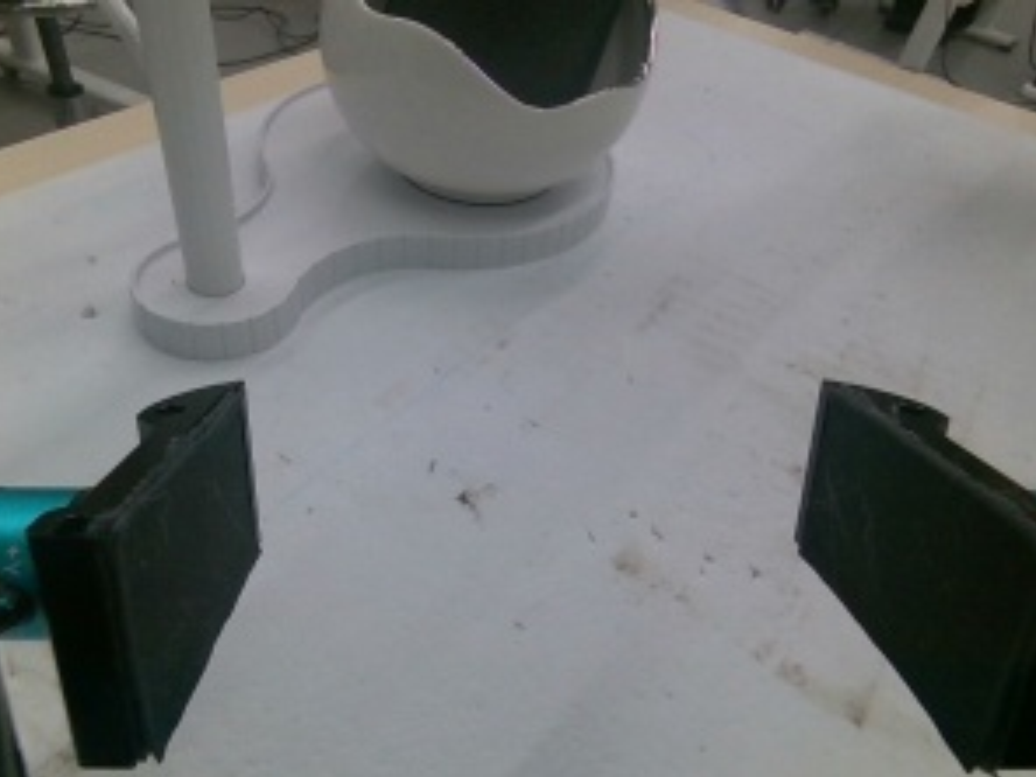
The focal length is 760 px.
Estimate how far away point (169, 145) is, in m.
0.234
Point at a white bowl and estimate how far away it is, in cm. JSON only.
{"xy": [491, 141], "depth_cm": 28.4}
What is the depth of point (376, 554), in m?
0.215
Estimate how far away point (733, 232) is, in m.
0.363
